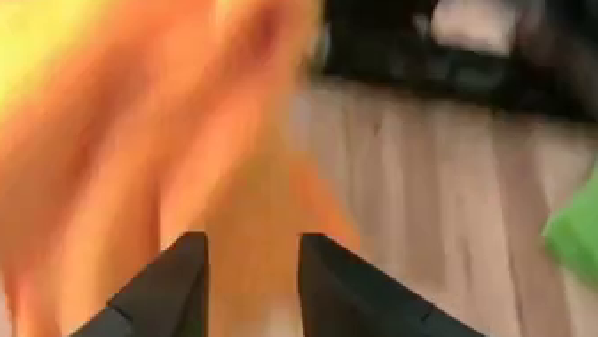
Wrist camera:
**Question:** At what distance from the camera does pixel (x=146, y=61) appear in inches? A rough figure will do. Spell it out.
**Answer:** five inches

**Question:** Of the two, pixel (x=527, y=158) and pixel (x=577, y=318), which one is farther back?
**Answer:** pixel (x=527, y=158)

**Question:** Of the two, pixel (x=462, y=298) and pixel (x=391, y=128), which one is farther back?
**Answer:** pixel (x=391, y=128)

**Question:** how far between pixel (x=391, y=128) and pixel (x=527, y=158)
Use inches. A rough figure will do. Spell it out.
**Answer:** five inches

**Question:** Looking at this photo, what's the depth of pixel (x=369, y=77) in inches? A rough figure will do. Spell it out.
**Answer:** twenty-three inches

